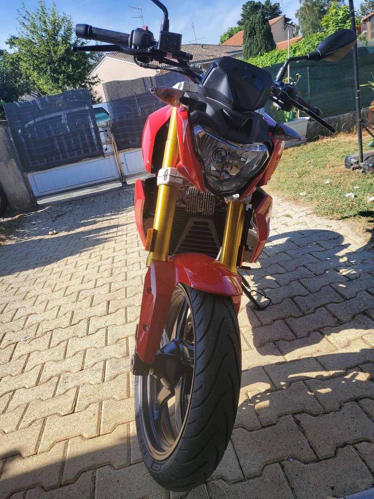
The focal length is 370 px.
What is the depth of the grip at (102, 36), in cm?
105.2
